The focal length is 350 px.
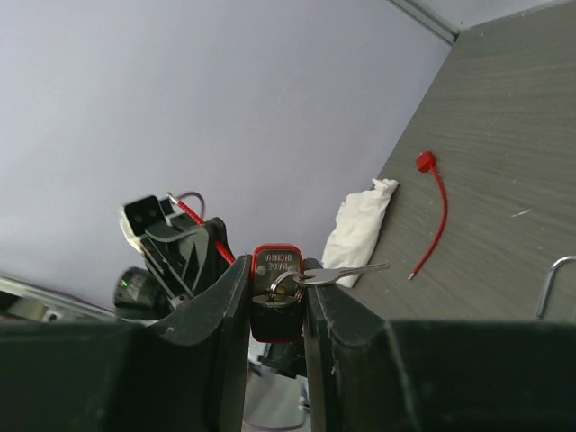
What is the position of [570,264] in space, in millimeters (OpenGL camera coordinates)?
(318, -49, -388)

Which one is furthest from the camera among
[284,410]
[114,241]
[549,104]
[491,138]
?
[114,241]

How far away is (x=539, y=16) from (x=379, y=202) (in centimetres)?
41.3

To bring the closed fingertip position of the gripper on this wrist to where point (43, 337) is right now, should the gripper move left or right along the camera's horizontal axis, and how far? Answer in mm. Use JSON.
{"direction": "left", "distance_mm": 21}

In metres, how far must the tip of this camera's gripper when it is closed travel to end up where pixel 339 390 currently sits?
0.090

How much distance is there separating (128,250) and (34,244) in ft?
0.704

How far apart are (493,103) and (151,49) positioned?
67.9 cm

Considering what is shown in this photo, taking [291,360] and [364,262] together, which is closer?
[291,360]

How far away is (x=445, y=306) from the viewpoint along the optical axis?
0.521 m

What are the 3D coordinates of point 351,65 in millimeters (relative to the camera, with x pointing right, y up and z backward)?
(161, 365, -829)

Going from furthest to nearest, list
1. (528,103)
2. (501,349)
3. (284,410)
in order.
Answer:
(284,410) → (528,103) → (501,349)

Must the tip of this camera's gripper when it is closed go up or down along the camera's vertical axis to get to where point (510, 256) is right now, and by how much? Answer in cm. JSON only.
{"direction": "down", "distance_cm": 2.9}

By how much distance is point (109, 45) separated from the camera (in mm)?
732

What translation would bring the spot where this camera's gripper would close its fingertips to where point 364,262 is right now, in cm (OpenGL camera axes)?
(17.4, -7.2, -60.4)

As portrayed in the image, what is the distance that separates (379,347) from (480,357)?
0.042ft

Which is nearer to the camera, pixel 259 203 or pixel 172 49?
pixel 172 49

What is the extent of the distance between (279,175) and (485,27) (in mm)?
539

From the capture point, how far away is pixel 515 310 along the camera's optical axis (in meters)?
0.422

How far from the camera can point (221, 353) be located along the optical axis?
73mm

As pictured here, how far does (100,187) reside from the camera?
82.3 cm

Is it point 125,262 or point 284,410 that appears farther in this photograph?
point 125,262

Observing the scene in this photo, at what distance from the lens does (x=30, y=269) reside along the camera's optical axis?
86.0cm

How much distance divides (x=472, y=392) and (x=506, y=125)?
64.6 centimetres

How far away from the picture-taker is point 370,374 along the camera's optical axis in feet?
0.162

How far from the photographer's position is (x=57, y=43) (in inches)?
28.20

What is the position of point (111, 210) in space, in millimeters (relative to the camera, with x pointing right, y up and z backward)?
(-413, 24, -844)

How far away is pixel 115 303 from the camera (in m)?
0.424
